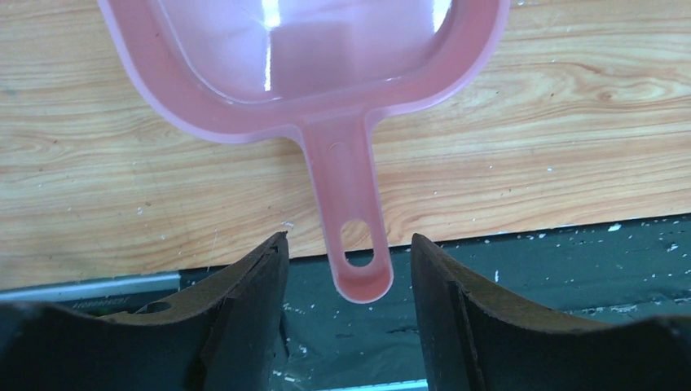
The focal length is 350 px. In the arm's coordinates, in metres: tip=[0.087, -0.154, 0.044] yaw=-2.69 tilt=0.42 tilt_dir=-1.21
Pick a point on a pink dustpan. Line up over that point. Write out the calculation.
Pink dustpan: at (253, 69)
Going straight down, the gripper lands at: (348, 238)
Error right in the image ≈ -0.041 m
Error up in the image ≈ 0.062 m
Image right, in the arm's axes = (cos(yaw), sin(yaw)) = (cos(-2.69), sin(-2.69)) = (-0.900, -0.436)
Image up, in the arm's axes = (-sin(yaw), cos(yaw)) = (0.436, -0.900)
Move = error right × image right + error up × image up = -0.041 × (-0.900, -0.436) + 0.062 × (0.436, -0.900) = (0.064, -0.038) m
New position = tip + move = (0.087, -0.154) + (0.064, -0.038) = (0.151, -0.192) m
Distance to move = √(0.064² + (-0.038)²) = 0.074 m
Lined up already (within 0.02 m)? 0.074 ≥ 0.02, so no
